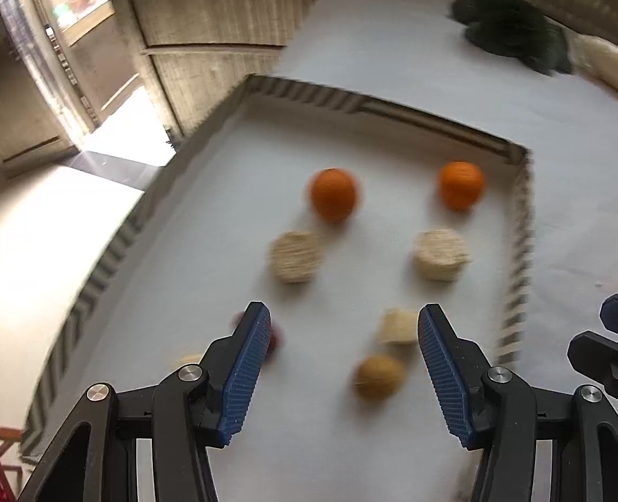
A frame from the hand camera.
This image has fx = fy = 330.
Q1. What's the distance from my viewpoint to pixel (373,42)? Round it. Reply in plain English.
A1. 31 cm from the camera.

Q2. What distance separates the round brown fruit located at (378,376) from the camera? Round it. Reply in plain English.
A2. About 14 cm.

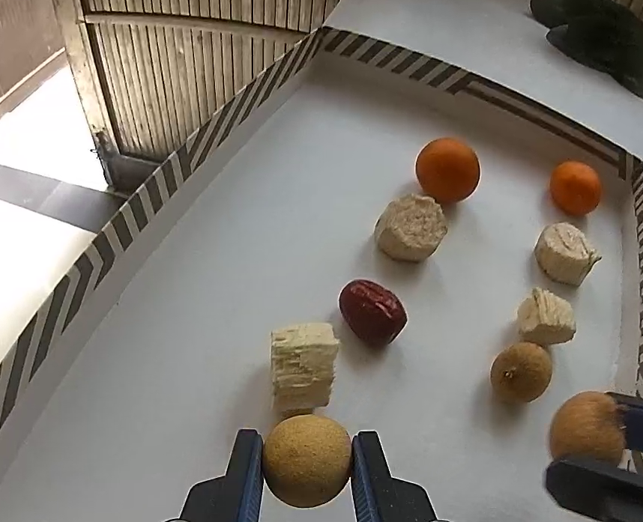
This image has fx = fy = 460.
Q3. What's the distance from my viewpoint to pixel (322,94)? Round it. Reply in plain English.
A3. 28 cm from the camera.

Q4. What distance separates pixel (58,85) from the camera? Round it. Reply in plain English.
A4. About 162 cm.

